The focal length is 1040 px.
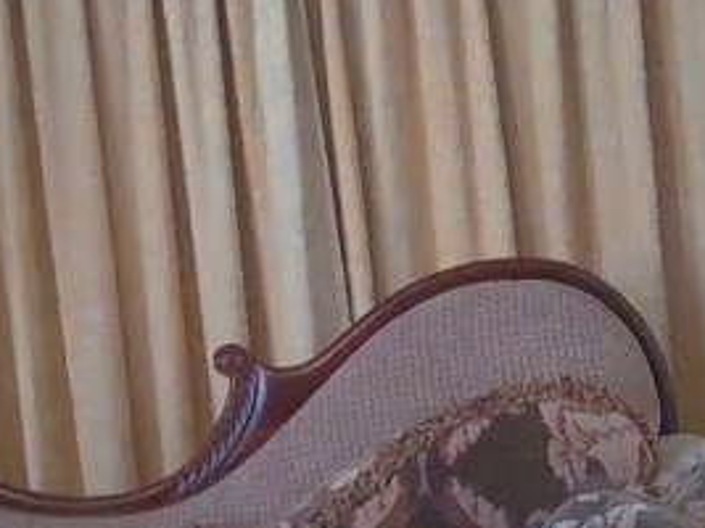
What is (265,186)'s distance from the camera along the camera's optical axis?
247.3 centimetres

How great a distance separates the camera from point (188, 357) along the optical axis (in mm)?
2479

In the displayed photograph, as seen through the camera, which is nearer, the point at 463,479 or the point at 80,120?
the point at 463,479

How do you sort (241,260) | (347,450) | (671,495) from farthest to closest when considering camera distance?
(241,260) > (347,450) > (671,495)

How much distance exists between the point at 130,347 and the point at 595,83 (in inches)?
50.79

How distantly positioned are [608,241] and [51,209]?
4.428ft

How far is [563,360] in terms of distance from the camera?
1892 millimetres

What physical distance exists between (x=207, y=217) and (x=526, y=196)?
2.518 feet

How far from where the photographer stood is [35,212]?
249.9cm

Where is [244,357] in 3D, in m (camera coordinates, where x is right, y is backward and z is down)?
(-0.208, -1.961, 0.180)

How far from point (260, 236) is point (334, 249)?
0.589ft

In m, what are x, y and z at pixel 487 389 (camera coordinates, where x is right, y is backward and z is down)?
(0.242, -1.870, 0.228)

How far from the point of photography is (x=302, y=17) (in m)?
2.517

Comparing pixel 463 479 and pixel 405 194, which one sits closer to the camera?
pixel 463 479

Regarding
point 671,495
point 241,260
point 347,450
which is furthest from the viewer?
point 241,260

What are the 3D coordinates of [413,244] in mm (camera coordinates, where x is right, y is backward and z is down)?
(146, -2561, -45)

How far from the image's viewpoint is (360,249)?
2.507 metres

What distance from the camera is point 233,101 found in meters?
2.494

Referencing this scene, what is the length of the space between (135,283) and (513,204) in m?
0.928

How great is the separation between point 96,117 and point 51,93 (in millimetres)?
125

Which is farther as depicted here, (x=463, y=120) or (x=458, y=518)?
(x=463, y=120)

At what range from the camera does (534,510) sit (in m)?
1.620

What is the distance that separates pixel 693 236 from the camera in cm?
254.2
